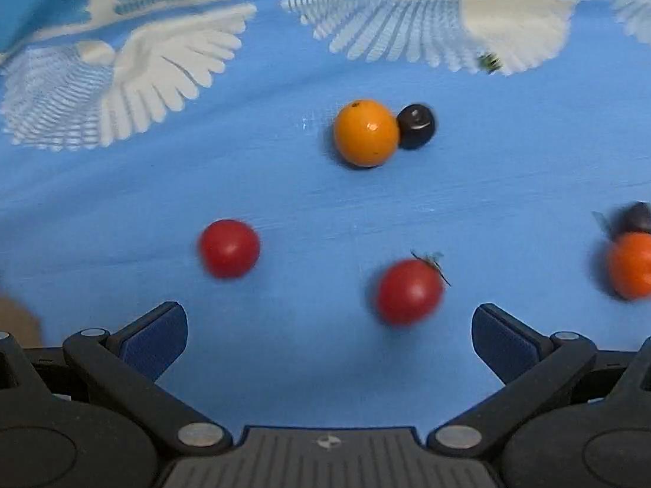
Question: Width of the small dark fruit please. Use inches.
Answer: 0.9

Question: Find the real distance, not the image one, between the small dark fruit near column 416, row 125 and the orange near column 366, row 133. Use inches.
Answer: 1.3

